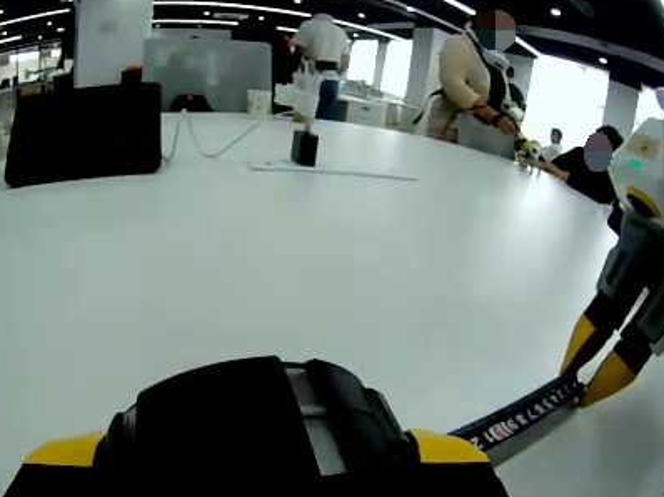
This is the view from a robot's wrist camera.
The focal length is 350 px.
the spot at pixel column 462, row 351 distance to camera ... 0.24 meters.
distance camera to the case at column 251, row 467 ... 0.06 meters.
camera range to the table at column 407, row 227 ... 0.42 meters.
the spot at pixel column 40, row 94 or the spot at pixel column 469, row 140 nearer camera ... The spot at pixel column 40, row 94.
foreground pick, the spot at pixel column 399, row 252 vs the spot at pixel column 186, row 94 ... The spot at pixel column 399, row 252.
